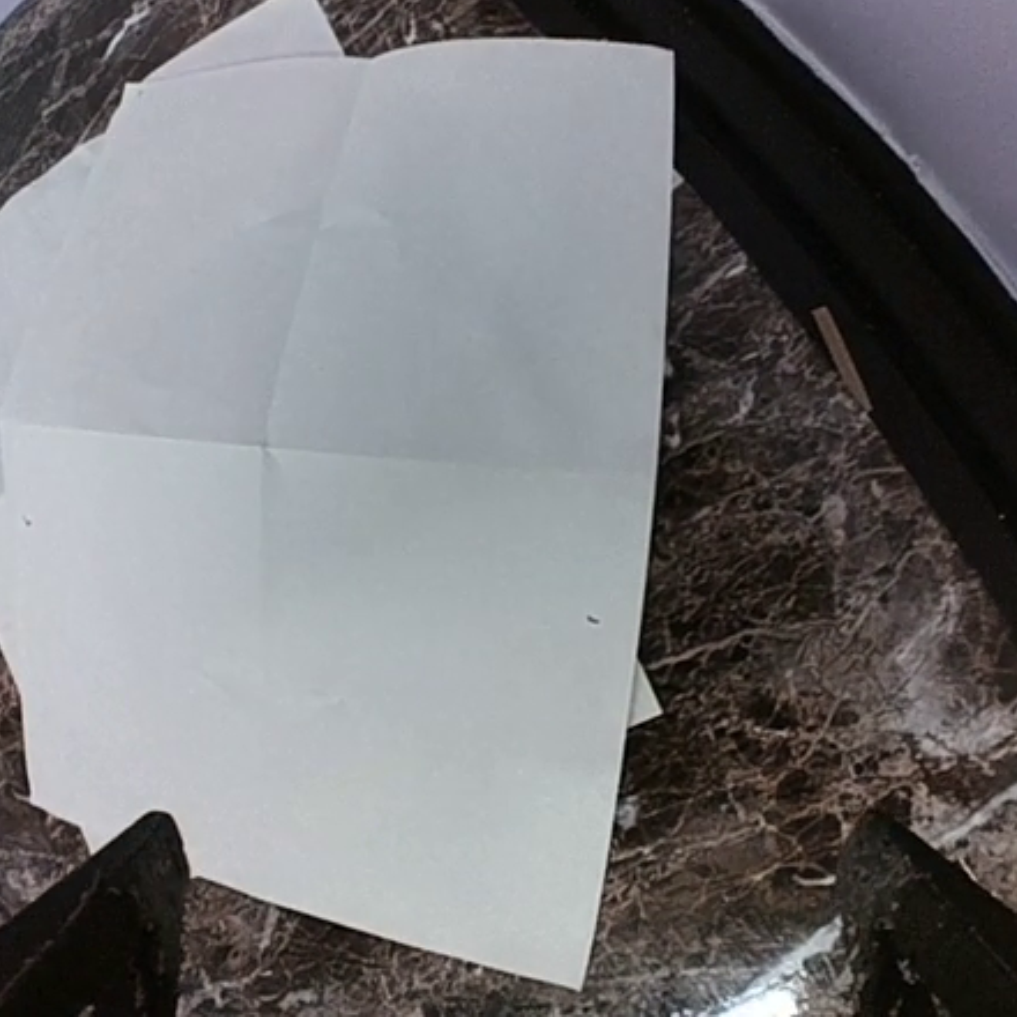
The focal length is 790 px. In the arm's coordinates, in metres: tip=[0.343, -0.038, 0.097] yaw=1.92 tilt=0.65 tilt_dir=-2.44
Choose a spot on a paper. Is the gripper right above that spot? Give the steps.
Paper: pixel (329, 438)
Going straight down, the gripper lands at: (607, 741)
Gap right in the image ~ -0.071 m
Gap up in the image ~ 0.075 m
Image right, in the arm's axes = (cos(yaw), sin(yaw)) = (cos(1.92), sin(1.92)) = (-0.342, 0.940)
Image up, in the arm's axes = (-sin(yaw), cos(yaw)) = (-0.940, -0.342)
Move = gap right * image right + gap up * image up = -0.071 * (-0.342, 0.940) + 0.075 * (-0.940, -0.342) = (-0.046, -0.092) m
Goal = tip + move = (0.343, -0.038) + (-0.046, -0.092) = (0.297, -0.130) m
Distance to move = sqrt((-0.046)**2 + (-0.092)**2) = 0.103 m
Lined up (within 0.02 m)? 0.103 >= 0.02, so no
